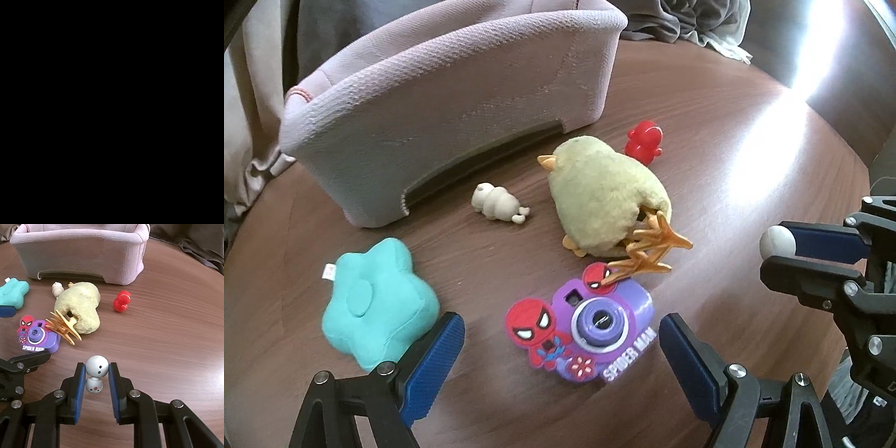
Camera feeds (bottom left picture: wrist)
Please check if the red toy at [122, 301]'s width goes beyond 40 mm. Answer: no
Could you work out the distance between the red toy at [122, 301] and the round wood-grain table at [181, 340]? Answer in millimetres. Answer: 105 mm
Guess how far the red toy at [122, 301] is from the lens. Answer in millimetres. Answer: 187 mm
